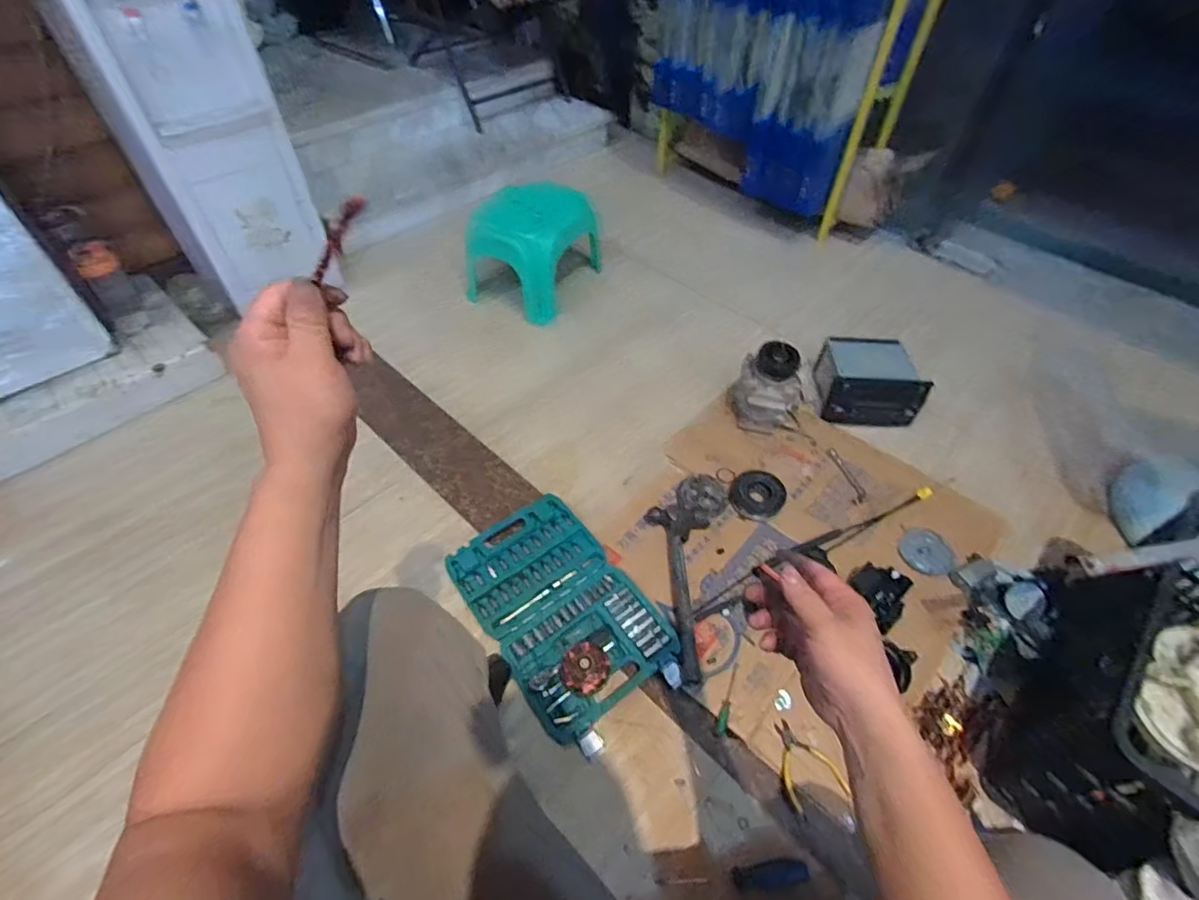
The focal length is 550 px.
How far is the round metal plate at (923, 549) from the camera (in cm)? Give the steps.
Opposite edges: (898, 552), (955, 552)
True span across the line of sight ~ 10.8 cm
Span in the image = 955 - 898 = 57 px
Distance = focal length * true span / span in the image = 550 * 10.8 / 57 = 104.2 cm
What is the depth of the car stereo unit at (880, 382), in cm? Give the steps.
Opposite edges: (814, 384), (933, 384)
True span across the line of sight ~ 27.5 cm
Span in the image = 933 - 814 = 119 px
Distance = focal length * true span / span in the image = 550 * 27.5 / 119 = 127.1 cm
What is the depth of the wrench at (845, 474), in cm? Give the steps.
Opposite edges: (830, 448), (864, 501)
True span across the line of sight ~ 13.4 cm
Span in the image = sqrt((864 - 830)**2 + (501 - 448)**2) = 63 px
Distance = focal length * true span / span in the image = 550 * 13.4 / 63 = 117.0 cm
